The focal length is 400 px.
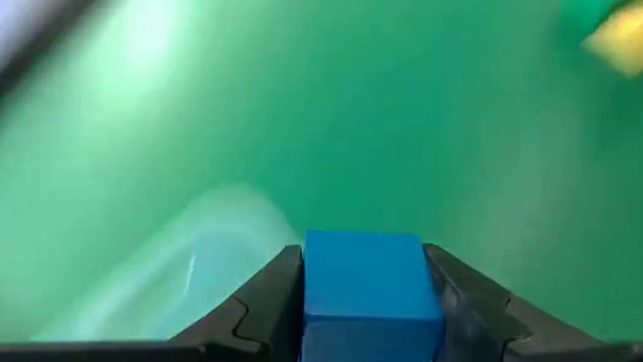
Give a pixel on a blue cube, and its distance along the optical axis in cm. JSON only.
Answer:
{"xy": [368, 311], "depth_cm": 8.4}

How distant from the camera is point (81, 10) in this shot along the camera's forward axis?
35.8 cm

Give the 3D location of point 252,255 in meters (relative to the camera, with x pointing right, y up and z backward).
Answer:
(-0.042, -0.046, -0.242)

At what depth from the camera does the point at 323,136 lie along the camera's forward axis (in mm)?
262

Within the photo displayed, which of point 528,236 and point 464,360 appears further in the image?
point 528,236

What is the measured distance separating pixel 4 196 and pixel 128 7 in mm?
182

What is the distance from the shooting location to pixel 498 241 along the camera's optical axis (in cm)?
21.6

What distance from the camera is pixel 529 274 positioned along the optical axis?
0.207 metres

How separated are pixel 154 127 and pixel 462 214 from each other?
0.222 m

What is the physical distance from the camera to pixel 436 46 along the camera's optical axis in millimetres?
270

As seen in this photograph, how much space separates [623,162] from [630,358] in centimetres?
22.7

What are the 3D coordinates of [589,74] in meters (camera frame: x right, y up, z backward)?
(0.163, 0.065, -0.241)

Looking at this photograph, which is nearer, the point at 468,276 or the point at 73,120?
the point at 468,276

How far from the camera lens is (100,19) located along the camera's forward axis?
0.349m

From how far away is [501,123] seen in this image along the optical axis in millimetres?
241

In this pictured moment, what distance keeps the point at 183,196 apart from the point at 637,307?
26.6 cm

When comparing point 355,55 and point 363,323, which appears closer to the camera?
point 363,323

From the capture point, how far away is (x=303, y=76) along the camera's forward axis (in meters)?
0.283
